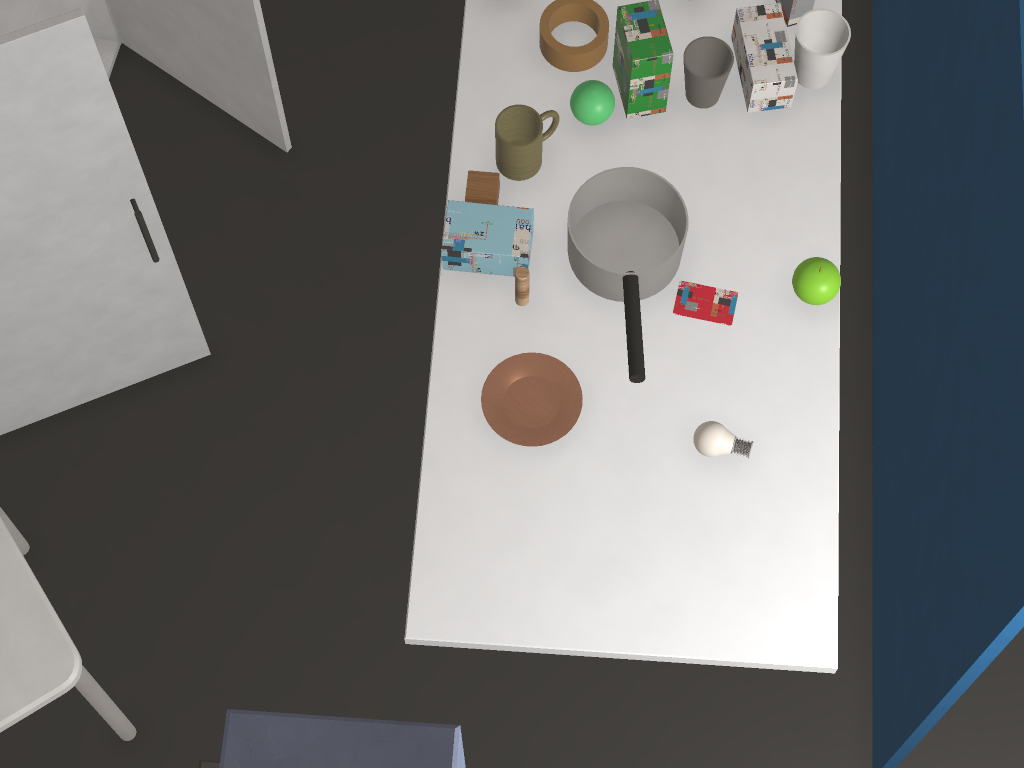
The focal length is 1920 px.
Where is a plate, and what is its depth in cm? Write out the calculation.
Pixel: (531, 399)
Edges: (497, 365), (566, 433)
Apparent size = sqrt((566 - 497)^2 + (433 - 365)^2) = 97 px
Actual size: about 13.9 cm
Distance from the camera = focal length * actual size / apparent size = 1920 * 13.9 / 97 = 275.1 cm
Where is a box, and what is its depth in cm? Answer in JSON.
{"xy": [642, 58], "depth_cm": 271.5}
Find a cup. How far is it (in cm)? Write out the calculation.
Pixel: (706, 70)
Edges: (690, 103), (716, 38)
Apparent size = sqrt((716 - 690)^2 + (103 - 38)^2) = 70 px
Actual size: about 10.3 cm
Distance from the camera = focal length * actual size / apparent size = 1920 * 10.3 / 70 = 282.5 cm
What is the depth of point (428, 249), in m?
3.50
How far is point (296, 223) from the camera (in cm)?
352.1
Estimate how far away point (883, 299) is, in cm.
333.0
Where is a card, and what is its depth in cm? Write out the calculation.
Pixel: (705, 303)
Edges: (676, 296), (734, 309)
Apparent size = sqrt((734 - 676)^2 + (309 - 296)^2) = 59 px
Actual size: about 8.6 cm
Distance from the camera = focal length * actual size / apparent size = 1920 * 8.6 / 59 = 279.9 cm
